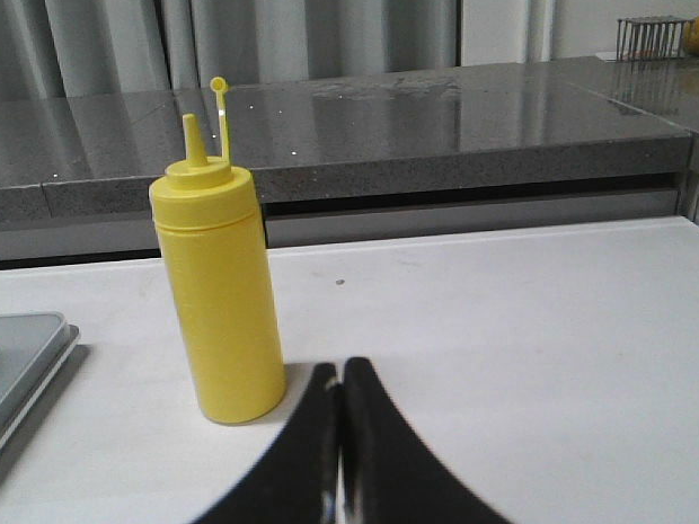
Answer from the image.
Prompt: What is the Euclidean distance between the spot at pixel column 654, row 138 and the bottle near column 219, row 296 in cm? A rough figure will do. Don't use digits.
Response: Forty-seven centimetres

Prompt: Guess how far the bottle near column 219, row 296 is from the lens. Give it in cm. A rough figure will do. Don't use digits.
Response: Thirty-four centimetres

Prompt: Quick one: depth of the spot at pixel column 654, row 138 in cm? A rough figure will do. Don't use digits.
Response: Fifty-seven centimetres

